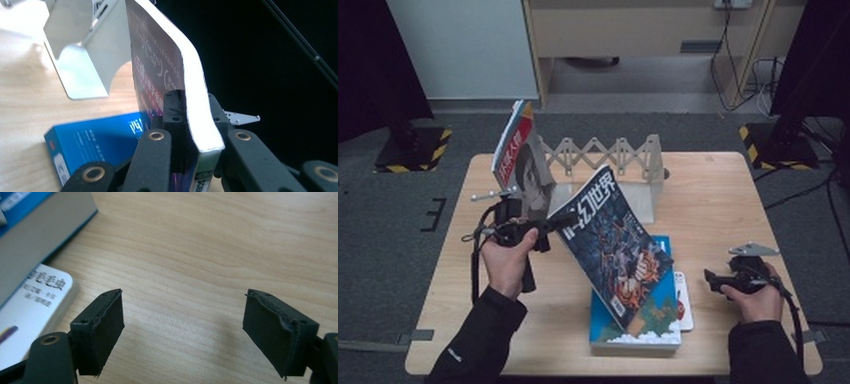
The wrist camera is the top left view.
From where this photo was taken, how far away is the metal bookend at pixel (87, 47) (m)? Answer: 0.420 m
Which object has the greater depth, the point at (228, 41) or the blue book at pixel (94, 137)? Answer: the point at (228, 41)
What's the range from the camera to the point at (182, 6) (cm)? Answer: 142.3 cm
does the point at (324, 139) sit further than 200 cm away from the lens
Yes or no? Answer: no
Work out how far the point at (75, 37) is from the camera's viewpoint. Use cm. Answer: 29.0 cm
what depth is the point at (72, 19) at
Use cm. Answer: 29.1 cm
